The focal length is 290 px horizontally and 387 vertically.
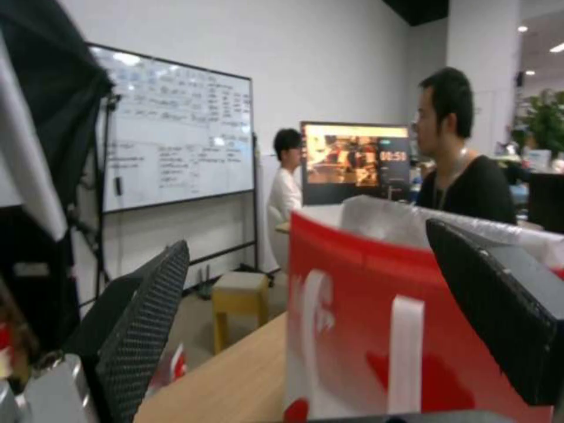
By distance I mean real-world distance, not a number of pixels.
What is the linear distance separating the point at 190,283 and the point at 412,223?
2.606 m

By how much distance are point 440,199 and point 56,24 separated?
1.413 meters

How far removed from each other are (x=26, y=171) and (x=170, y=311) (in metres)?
0.978

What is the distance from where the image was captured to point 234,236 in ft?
10.157

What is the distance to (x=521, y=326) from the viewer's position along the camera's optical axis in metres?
0.072

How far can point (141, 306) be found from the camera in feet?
0.276

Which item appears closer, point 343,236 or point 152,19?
point 343,236

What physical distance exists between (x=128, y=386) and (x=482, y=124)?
16.612 ft

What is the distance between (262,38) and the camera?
9.945ft

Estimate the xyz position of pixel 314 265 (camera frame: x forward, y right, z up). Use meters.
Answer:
(0.344, 0.042, -0.045)

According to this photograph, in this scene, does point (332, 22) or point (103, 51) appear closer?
point (103, 51)

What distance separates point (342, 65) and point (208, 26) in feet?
7.165

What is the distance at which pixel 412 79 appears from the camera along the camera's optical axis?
5.399 metres

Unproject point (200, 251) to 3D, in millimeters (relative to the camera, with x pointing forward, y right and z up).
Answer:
(2799, -772, -267)

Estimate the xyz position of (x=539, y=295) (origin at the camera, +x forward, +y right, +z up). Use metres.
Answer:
(0.070, 0.065, -0.015)

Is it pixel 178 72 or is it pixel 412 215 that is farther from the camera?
pixel 178 72

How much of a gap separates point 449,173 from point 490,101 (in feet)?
12.502

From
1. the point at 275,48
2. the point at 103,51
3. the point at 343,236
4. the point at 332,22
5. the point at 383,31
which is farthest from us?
the point at 383,31

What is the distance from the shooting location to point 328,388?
1.124 ft

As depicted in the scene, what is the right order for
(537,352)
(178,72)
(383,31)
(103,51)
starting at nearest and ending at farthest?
(537,352)
(103,51)
(178,72)
(383,31)

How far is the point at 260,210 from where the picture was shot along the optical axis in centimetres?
309.1

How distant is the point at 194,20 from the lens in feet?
8.146

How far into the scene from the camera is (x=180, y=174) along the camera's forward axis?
2371mm
